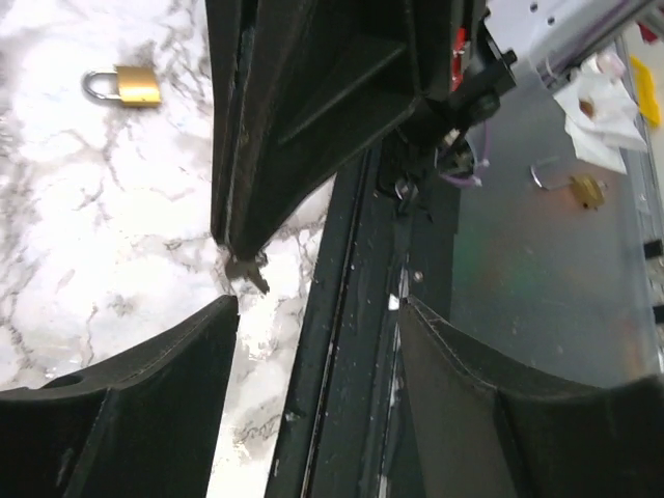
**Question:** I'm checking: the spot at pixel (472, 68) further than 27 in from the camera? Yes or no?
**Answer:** No.

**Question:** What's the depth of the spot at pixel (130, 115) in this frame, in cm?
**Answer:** Around 34.8 cm.

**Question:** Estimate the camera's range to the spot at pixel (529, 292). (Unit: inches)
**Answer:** Around 19.8 in.

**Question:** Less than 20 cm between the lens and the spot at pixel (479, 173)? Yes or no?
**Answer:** No.

